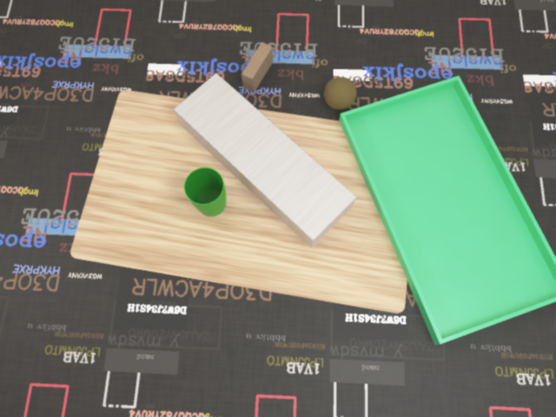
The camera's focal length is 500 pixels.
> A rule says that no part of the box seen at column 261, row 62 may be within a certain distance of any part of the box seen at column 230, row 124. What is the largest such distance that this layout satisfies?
Around 0.9 inches.
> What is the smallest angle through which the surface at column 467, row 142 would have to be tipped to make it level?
Around 0°.
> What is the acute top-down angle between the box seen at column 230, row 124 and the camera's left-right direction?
Around 45°.
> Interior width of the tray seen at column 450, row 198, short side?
Around 6.3 inches.
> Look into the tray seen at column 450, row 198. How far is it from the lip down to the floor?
Around 0.7 inches.
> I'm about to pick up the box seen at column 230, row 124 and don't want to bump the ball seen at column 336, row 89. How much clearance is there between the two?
Around 3.1 inches.
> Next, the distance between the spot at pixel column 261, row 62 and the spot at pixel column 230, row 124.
Around 4.0 inches.
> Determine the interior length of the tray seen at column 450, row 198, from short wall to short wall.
Around 11.8 inches.
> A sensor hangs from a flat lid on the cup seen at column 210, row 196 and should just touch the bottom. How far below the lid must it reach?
Around 2.3 inches.
